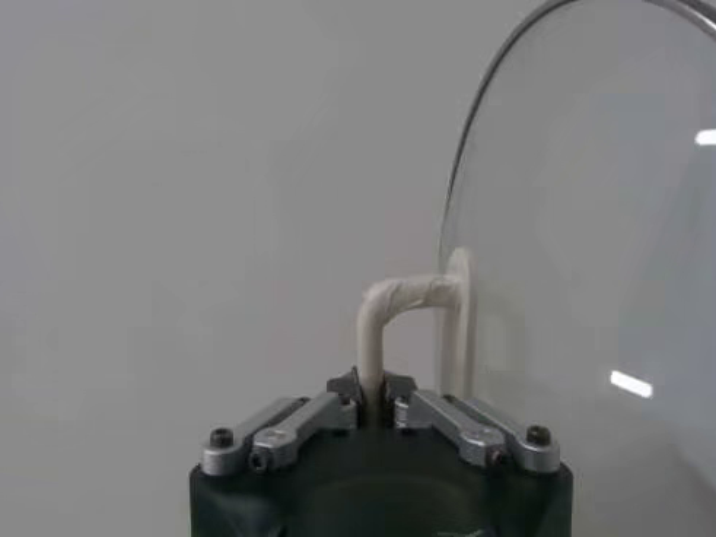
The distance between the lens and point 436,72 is 19.8 in.
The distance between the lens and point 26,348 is 23.9 in.
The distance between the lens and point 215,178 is 21.8 in.
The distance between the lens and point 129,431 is 23.7 in.
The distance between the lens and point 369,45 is 20.0 in.
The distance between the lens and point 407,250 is 21.0 in.
